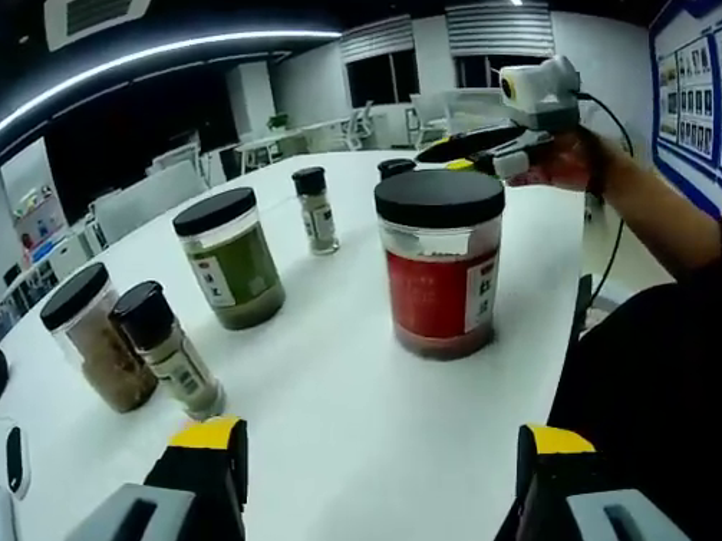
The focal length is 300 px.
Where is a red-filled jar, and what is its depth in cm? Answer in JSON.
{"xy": [438, 213], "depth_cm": 15.5}
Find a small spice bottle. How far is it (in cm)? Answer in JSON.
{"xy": [310, 180], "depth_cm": 32.6}
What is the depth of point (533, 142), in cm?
21.9
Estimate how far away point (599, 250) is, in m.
1.645
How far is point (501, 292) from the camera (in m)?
0.275
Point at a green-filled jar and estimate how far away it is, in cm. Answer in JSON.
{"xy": [221, 231], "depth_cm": 22.8}
